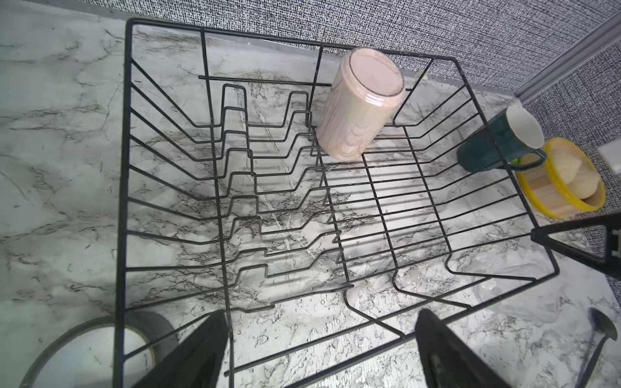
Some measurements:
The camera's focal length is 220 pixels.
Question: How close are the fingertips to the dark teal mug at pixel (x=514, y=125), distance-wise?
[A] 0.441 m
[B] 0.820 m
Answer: A

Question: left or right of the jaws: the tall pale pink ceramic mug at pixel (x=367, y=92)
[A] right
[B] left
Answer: A

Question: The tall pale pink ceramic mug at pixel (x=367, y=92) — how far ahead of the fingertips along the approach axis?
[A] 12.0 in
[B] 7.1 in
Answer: B

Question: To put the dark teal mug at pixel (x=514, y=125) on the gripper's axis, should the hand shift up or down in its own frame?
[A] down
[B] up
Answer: B

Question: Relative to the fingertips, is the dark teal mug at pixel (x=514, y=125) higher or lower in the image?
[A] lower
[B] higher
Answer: B

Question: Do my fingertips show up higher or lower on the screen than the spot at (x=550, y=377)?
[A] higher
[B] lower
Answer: A

